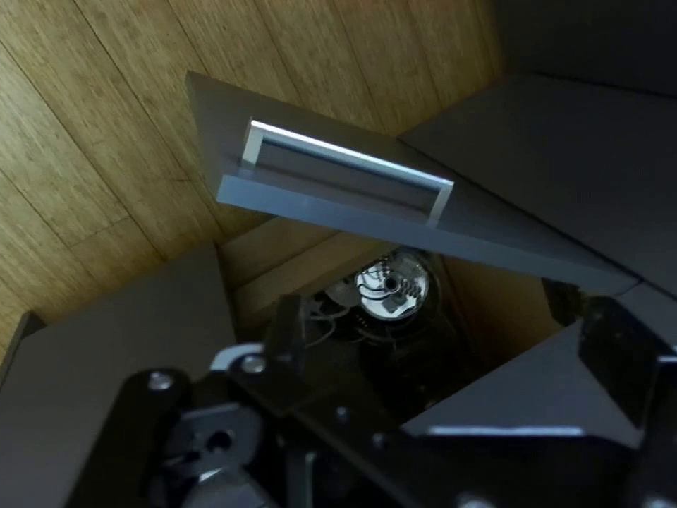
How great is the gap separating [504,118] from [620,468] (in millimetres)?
892

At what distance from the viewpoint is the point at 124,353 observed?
0.78 m

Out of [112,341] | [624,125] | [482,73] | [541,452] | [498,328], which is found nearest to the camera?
[541,452]

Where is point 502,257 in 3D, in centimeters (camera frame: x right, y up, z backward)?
(12.7, -0.3, -39.9)

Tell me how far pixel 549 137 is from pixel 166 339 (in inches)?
25.41

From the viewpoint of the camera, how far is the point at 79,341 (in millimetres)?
876

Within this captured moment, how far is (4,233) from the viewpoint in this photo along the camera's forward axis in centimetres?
98.0

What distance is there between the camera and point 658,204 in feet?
1.78

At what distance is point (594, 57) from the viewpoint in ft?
2.71

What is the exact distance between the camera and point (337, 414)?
9.1 cm

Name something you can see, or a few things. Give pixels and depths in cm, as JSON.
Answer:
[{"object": "door", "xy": [325, 212], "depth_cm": 35.2}]

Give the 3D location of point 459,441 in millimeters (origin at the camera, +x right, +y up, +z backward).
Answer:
(22, -34, -94)

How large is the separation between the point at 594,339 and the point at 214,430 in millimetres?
110

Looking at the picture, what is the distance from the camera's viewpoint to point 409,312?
1.04 meters

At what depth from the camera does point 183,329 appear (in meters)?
0.77

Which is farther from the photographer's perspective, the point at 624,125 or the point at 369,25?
the point at 369,25

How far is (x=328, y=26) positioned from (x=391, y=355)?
0.67 m
